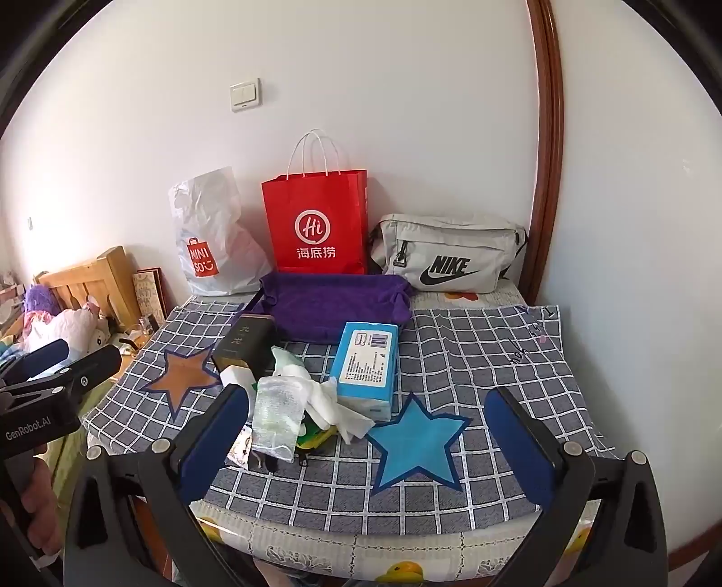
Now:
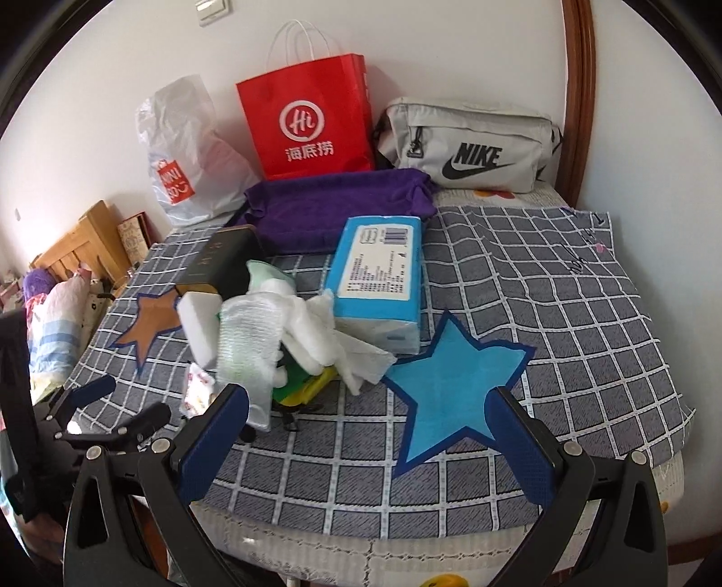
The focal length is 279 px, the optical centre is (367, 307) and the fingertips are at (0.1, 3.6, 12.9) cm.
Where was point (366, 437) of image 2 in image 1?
[353, 471]
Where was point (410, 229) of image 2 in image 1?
[390, 335]
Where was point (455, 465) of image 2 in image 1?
[411, 489]
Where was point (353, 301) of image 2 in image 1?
[349, 386]
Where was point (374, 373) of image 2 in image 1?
[360, 431]
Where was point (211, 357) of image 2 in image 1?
[249, 414]
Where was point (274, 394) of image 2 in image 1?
[297, 440]
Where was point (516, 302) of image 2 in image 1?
[461, 388]
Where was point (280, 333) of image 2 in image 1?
[304, 403]
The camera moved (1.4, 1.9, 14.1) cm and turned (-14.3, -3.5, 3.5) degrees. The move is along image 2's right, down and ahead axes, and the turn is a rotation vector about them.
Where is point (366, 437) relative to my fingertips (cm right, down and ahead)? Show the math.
Match in image 1: (353, 471)
Lens distortion: too large to triangulate
Estimated depth ≈ 21.5 cm
Right of the camera ≈ -0.1 cm
Down from the camera ≈ 10.9 cm
From the fingertips = (right, down, depth) - fingertips = (-0.1, 10.9, 21.5) - (0.1, 3.6, 12.9) = (-0.2, 7.3, 8.6) cm
Would the fingertips close on that exact spot? no
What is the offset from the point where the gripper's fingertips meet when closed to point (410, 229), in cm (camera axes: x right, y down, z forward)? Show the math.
Match in image 1: (390, 335)
Lens distortion: too large to triangulate
Estimated depth ≈ 30.1 cm
Right of the camera ≈ 4.9 cm
Down from the camera ≈ -8.8 cm
From the fingertips = (right, down, depth) - fingertips = (4.9, -8.8, 30.1) - (0.1, 3.6, 12.9) = (4.8, -12.4, 17.2) cm
Would the fingertips close on that exact spot? no
